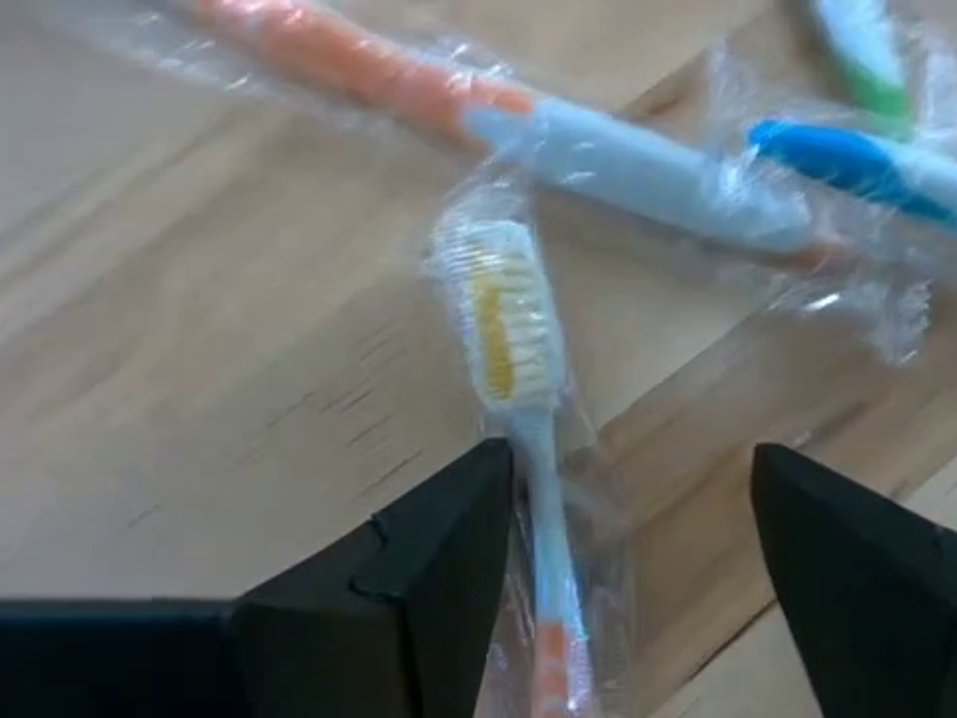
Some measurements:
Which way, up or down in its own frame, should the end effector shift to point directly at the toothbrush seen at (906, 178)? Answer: up
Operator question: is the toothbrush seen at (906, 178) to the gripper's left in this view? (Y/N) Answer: N
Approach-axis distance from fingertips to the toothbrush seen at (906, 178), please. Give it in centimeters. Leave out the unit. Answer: 1.9
